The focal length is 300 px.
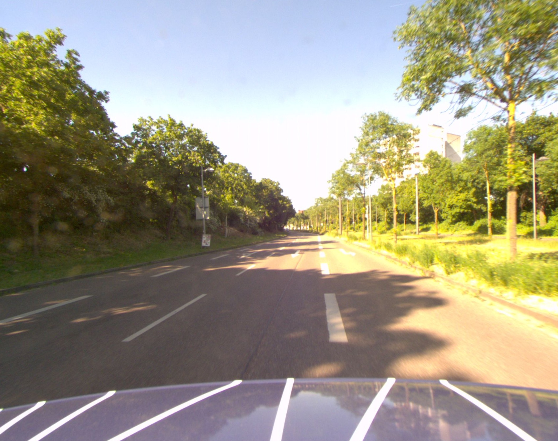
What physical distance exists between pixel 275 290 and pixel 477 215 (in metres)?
49.3

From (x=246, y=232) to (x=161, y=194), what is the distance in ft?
54.9

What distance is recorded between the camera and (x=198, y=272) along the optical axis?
12.1m

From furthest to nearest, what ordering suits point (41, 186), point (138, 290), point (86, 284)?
point (41, 186), point (86, 284), point (138, 290)

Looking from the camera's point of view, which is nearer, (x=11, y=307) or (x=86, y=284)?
(x=11, y=307)

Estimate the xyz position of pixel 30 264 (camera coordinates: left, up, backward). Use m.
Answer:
(10.05, -1.81, -12.47)

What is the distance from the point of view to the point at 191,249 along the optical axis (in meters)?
22.0

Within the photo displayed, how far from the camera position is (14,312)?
696 centimetres

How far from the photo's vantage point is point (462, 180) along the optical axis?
105 feet

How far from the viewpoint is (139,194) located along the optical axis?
22093 millimetres

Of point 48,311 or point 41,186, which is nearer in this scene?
point 48,311

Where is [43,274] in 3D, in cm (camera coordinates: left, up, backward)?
(864, -202, -1129)

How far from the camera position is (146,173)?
65.8 ft

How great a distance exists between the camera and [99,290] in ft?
30.4

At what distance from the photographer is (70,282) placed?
10526mm

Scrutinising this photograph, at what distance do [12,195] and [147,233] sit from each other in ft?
28.5

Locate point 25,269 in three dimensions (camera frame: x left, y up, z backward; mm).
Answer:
(9657, -1873, -11778)

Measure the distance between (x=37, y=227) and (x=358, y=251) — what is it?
54.8ft

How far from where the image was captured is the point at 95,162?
1644 cm

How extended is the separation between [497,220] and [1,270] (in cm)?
5103

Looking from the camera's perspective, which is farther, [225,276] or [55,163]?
[55,163]

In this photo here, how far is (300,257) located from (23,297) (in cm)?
1173

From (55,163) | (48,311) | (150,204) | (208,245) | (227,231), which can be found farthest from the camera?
(227,231)
